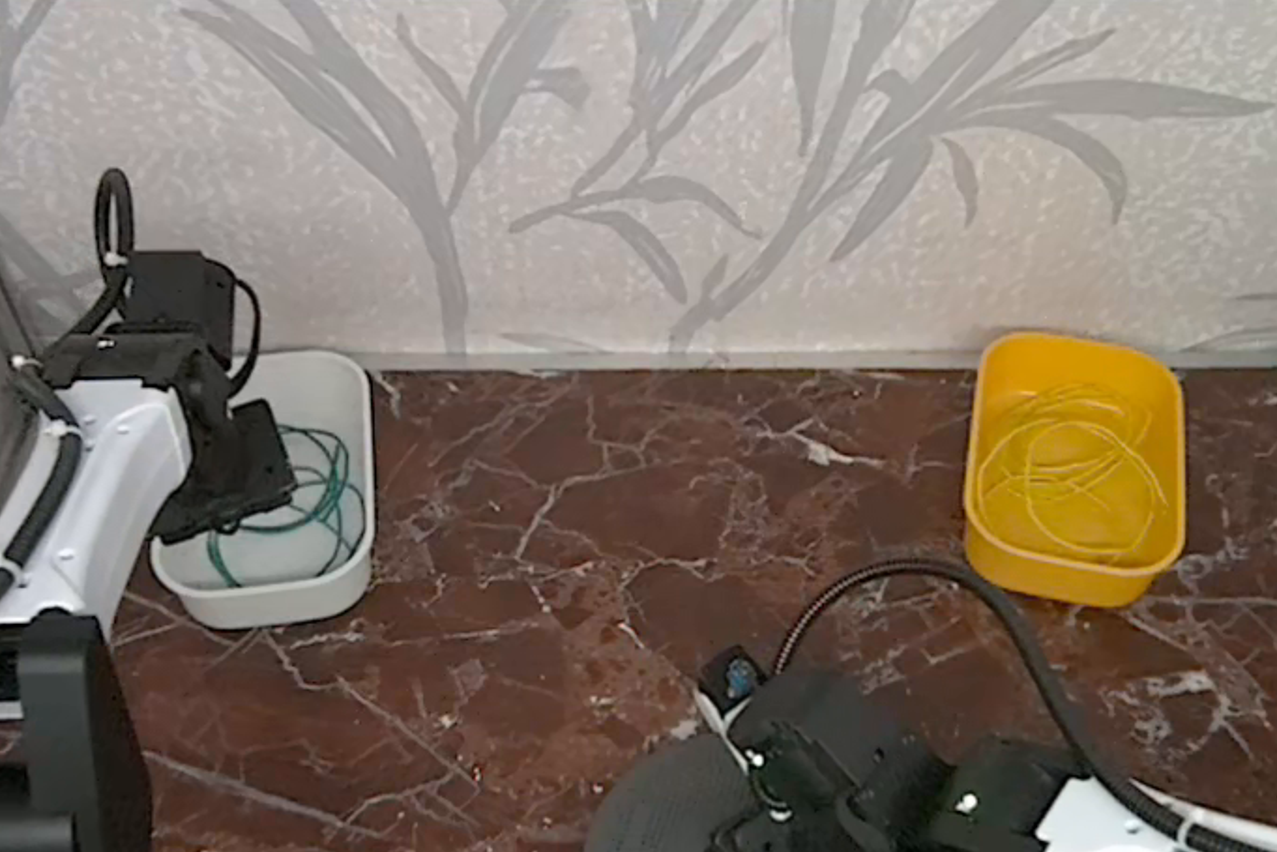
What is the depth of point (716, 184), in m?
1.141
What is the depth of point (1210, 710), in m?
1.017
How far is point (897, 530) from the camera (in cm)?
113.2
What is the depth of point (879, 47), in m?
1.047
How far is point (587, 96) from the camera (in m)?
1.079
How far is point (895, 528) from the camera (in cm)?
113.4
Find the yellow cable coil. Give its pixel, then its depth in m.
(1083, 469), 1.135 m
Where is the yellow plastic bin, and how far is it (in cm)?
(1073, 480), 113.4 cm
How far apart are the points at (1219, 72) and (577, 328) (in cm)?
56.6
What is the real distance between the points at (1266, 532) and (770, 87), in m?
0.542
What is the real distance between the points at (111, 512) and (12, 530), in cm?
4.3
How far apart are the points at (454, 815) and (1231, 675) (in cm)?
58.5
